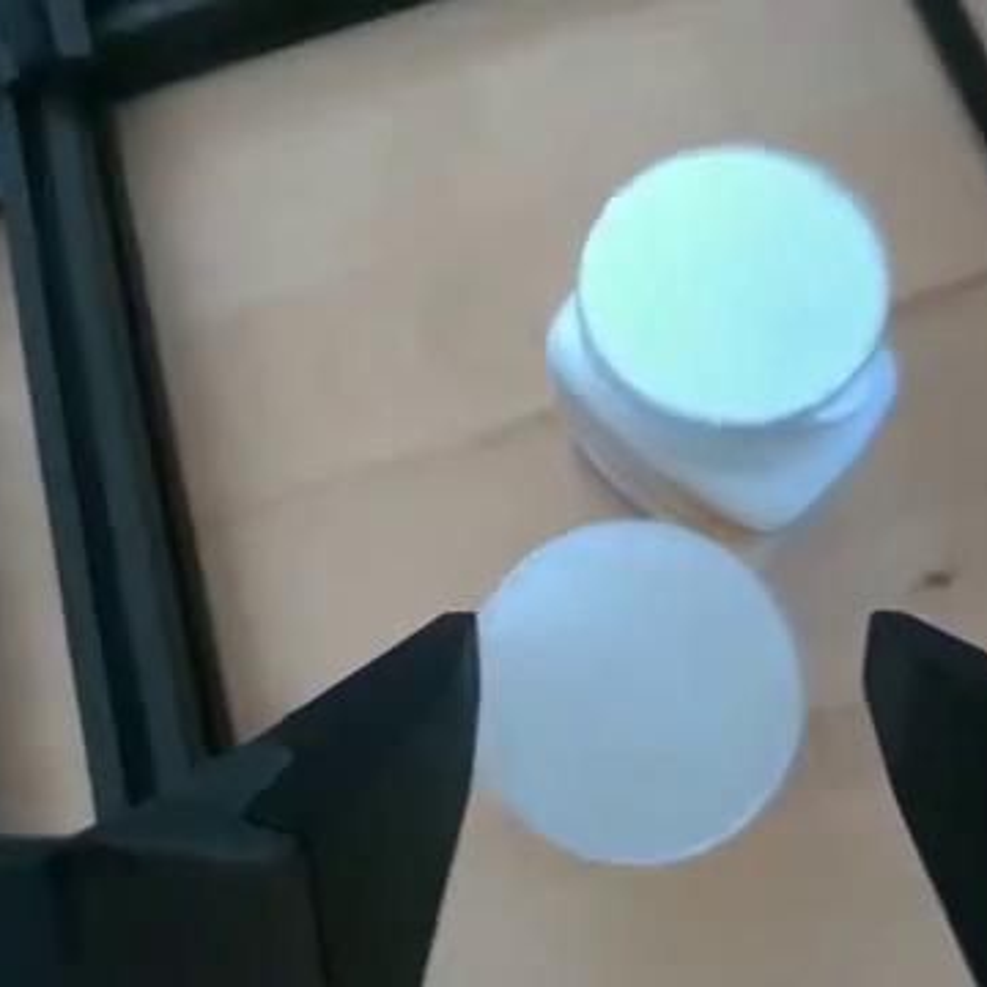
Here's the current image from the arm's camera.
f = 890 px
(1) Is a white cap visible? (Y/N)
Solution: Y
